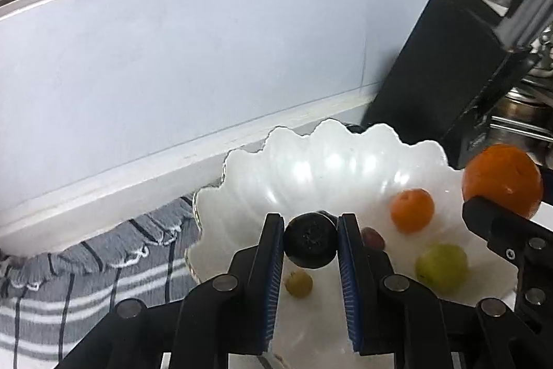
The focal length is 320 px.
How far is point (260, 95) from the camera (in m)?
0.371
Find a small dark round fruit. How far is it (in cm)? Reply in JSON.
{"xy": [309, 238], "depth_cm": 11.8}
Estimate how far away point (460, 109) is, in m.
0.313
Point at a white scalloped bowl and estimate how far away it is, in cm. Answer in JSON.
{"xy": [303, 168], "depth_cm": 35.1}
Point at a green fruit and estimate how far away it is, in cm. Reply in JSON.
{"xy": [440, 267], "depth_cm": 23.5}
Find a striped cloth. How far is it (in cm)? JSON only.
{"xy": [53, 288], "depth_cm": 22.1}
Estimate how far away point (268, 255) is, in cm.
9.1
